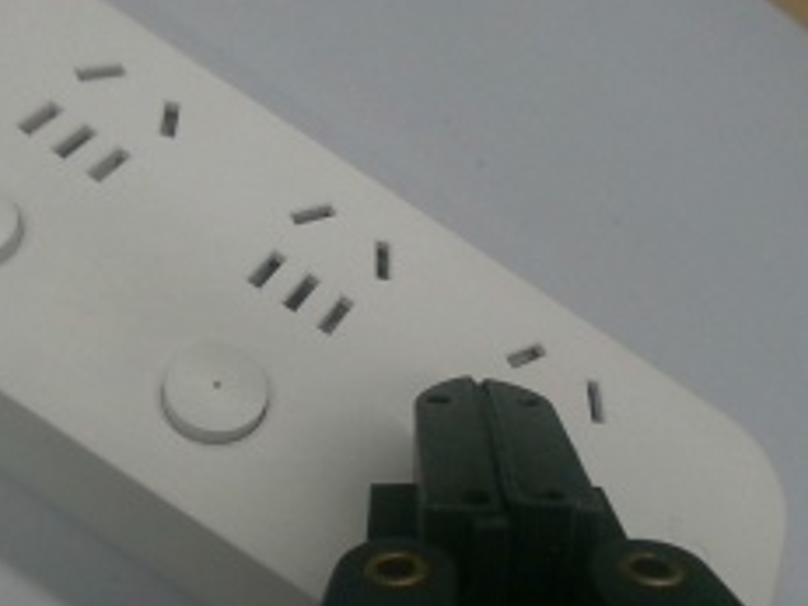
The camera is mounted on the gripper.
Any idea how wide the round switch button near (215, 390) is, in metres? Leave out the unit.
0.014

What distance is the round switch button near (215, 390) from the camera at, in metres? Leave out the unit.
0.105

